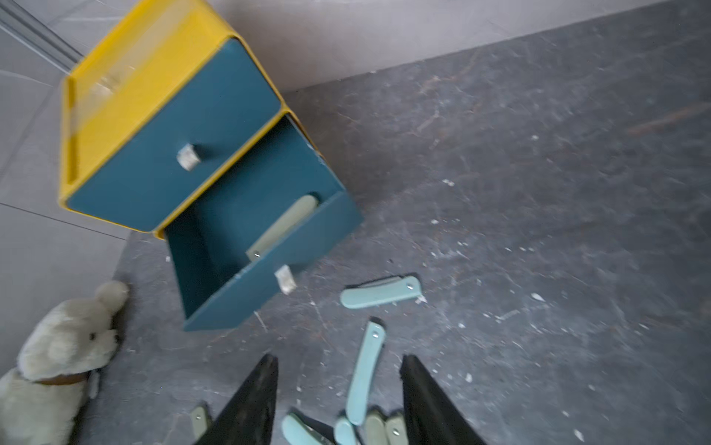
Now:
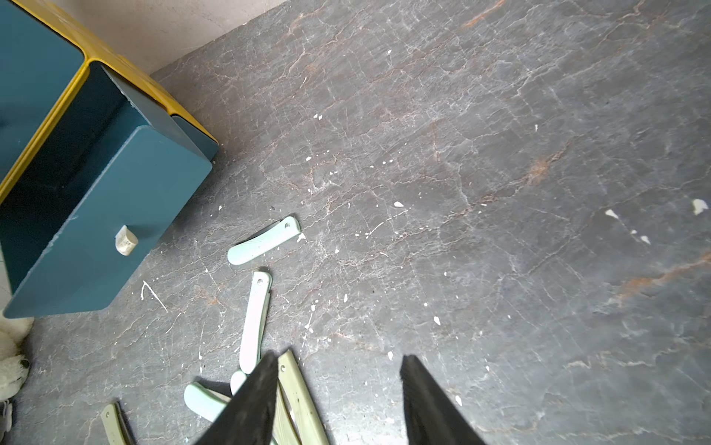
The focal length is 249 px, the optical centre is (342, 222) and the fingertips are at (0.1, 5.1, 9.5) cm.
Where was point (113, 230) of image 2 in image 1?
[274, 267]
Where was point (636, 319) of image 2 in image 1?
out of view
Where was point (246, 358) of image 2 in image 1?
[354, 408]
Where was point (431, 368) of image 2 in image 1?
out of view
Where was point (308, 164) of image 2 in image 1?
[434, 227]
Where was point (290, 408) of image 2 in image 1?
out of view
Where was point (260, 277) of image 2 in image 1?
[376, 330]
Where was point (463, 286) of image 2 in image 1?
[614, 408]
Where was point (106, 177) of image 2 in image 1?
[302, 228]
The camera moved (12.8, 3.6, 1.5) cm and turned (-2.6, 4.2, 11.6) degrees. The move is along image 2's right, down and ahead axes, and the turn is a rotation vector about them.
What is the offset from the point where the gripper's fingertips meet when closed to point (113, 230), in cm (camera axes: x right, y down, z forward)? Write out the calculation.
Same point in image 1: (274, 267)
Lens distortion: small
With the camera's turn undone = (274, 267) rotated by (2.6, -4.2, -11.6) degrees = (264, 271)
Shift in x = 264 − 113 = 151 px
Pixels from centre = 264 − 342 = -78 px
Depth = (focal length × move right − pixels from centre × move ahead) ÷ shift = (249 × 12.8 − (-78) × 1.5) ÷ 151 = (3187.2 − (-117)) ÷ 151 = 3304.2 ÷ 151 = 21.9 cm
Right of the camera = (x − centre x) × depth ÷ focal length = (113 − 342) × 21.9 ÷ 249 = -20.1 cm
Down from the camera = (y − centre y) × depth ÷ focal length = (230 − 222) × 21.9 ÷ 249 = 0.7 cm
Offset = (right, down, depth) − fingertips = (-20.1, 0.7, 21.9) − (0.1, 5.1, 9.5) = (-20.2, -4.4, 12.4) cm
Between the fingers? no
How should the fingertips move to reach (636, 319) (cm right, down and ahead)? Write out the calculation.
Same point in image 1: out of view, so can't triangulate
Depth by eye ≈ 17.3 cm
Right of the camera ≈ 20.4 cm
Down from the camera ≈ 6.2 cm
Offset = (right, down, depth) − fingertips = (20.4, 6.2, 17.3) − (0.1, 5.1, 9.5) = (20.3, 1.1, 7.8) cm
Between the fingers? no
